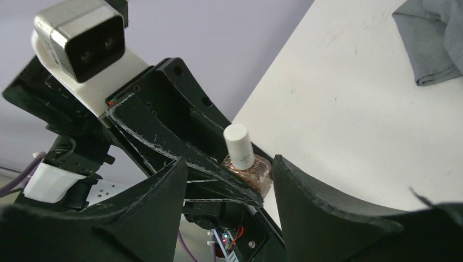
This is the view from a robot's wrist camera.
The white cap at (240, 151) needs to end up where the bottle at (251, 167) is; how far left/right, up/down and forward/back should it go by the camera's axes? 0.008 meters right, 0.013 meters down and 0.016 meters forward
width of the white cap at (240, 151) more than 0.029 meters? no
